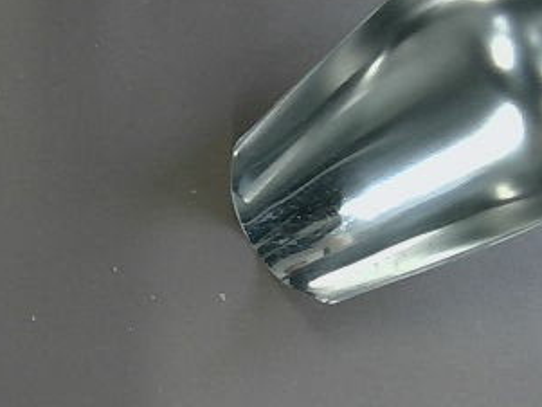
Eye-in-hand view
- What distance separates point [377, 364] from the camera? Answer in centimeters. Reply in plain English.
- The z-distance from the camera to point [377, 364] is 32.3 cm.
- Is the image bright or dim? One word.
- Dim
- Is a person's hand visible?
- No, no hand is visible.
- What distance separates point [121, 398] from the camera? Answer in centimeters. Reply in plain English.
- The camera sees point [121, 398] at a depth of 31.8 cm.
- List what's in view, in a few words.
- Shiny metal scoop, grey surface, tiny pale specks
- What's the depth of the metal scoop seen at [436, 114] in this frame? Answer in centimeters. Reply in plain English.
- Measured from the camera, the metal scoop seen at [436, 114] is 30.7 cm away.
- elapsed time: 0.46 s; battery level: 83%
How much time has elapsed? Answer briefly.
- 0.46 s
